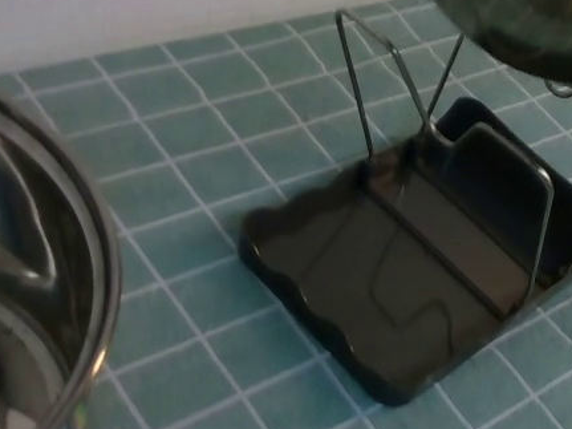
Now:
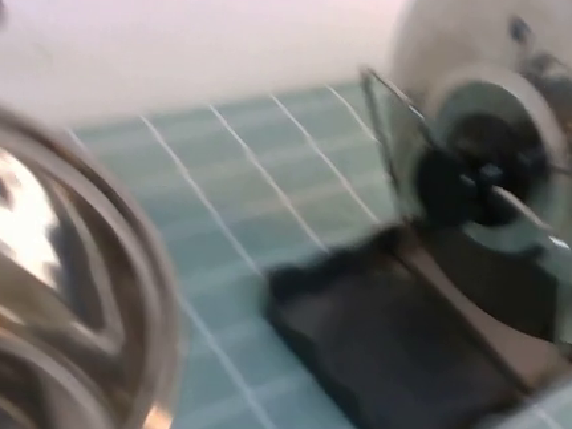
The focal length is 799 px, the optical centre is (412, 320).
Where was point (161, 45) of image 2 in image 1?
out of view
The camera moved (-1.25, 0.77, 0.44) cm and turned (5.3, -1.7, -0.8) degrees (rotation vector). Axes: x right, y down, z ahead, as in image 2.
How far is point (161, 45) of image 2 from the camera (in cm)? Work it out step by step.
Same point in image 1: out of view, so can't triangulate
Estimated depth: about 53.5 cm
